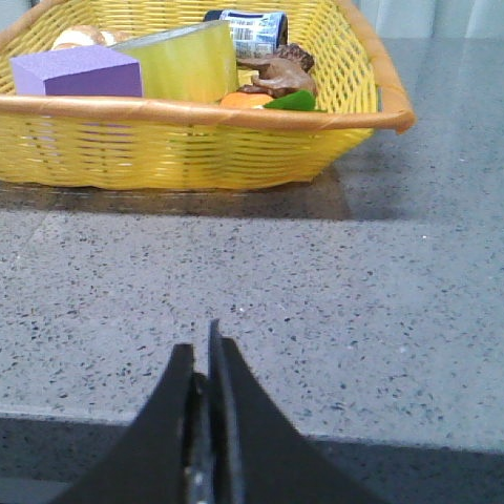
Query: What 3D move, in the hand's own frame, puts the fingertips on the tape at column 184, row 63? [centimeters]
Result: 1.4 cm to the left / 5.9 cm up / 28.7 cm forward
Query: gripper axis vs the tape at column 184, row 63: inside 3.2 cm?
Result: no
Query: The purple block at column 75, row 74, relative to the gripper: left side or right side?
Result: left
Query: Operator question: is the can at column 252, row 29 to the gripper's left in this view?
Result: no
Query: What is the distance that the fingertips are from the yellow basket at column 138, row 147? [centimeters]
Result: 18.4 cm
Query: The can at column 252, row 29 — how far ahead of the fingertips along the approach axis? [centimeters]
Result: 43.3 cm
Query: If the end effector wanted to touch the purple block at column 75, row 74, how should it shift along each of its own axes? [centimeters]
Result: 7.3 cm to the left / 5.6 cm up / 20.8 cm forward
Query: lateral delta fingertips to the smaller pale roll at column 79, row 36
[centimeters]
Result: 10.5 cm to the left
